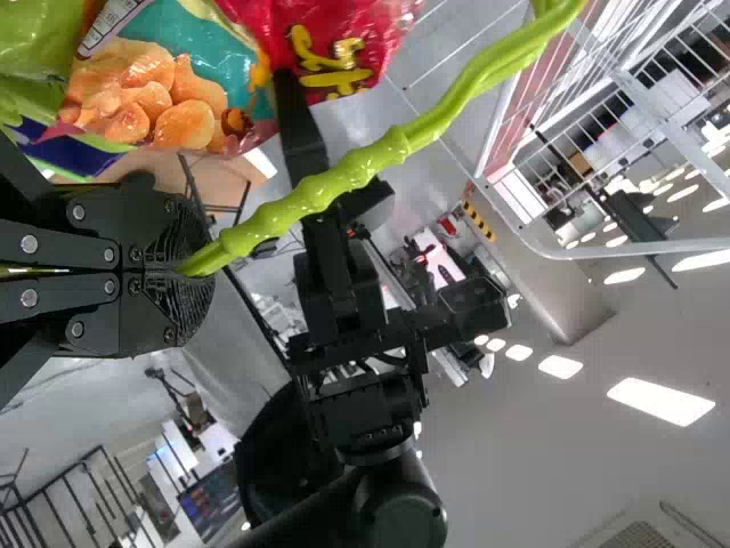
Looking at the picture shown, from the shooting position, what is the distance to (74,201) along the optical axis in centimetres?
12.6

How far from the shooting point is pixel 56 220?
0.407 ft

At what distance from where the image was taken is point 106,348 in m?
0.139

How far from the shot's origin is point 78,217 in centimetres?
12.7

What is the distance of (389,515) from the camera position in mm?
327

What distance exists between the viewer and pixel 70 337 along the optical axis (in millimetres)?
126

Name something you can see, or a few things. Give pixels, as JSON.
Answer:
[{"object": "basket handle", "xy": [341, 177]}]

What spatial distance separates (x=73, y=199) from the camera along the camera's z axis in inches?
4.95
